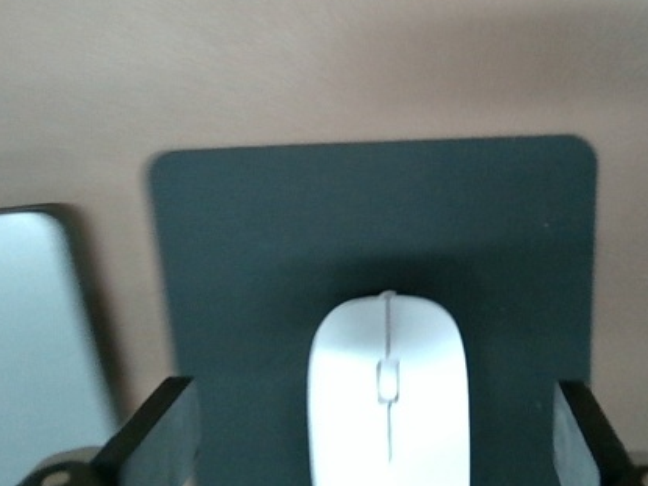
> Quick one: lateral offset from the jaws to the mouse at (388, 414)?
right: 0.1 cm
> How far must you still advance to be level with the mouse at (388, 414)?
4.8 cm
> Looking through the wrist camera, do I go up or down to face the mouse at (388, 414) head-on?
down
